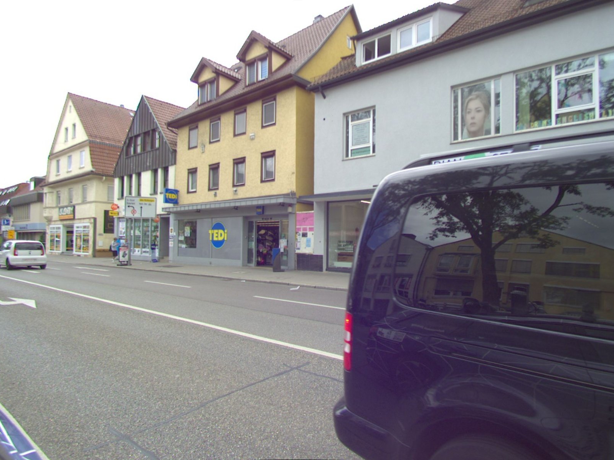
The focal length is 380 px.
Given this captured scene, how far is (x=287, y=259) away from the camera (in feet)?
59.5

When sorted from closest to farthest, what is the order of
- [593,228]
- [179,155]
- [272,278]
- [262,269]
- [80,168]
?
[593,228] < [272,278] < [262,269] < [179,155] < [80,168]

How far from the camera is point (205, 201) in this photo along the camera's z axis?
22358 mm

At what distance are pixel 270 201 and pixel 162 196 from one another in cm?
1133

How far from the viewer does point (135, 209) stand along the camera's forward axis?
22.4m

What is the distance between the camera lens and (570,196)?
148 centimetres

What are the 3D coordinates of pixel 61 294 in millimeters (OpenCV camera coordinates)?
(-6506, 1650, 10003)

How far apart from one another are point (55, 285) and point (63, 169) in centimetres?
3126

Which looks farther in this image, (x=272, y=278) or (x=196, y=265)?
(x=196, y=265)

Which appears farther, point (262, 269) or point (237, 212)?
point (237, 212)

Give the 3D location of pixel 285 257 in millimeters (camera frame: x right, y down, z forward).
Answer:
(-1074, 1305, 18733)

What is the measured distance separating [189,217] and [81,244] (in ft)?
56.4

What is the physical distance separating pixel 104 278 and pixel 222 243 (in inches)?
282

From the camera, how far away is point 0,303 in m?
8.66

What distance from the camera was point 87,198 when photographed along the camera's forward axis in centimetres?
3365

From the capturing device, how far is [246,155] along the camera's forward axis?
20160mm

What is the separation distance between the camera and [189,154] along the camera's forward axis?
2370cm

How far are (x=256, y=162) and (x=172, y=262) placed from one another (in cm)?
948

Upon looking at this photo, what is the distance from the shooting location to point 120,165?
96.8 ft

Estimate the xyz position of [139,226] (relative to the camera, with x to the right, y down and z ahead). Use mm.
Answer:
(-12252, -216, 27715)

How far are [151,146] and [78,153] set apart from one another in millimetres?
13861

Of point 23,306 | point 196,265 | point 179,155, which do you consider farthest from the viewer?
point 179,155

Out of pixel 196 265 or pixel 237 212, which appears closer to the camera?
pixel 237 212
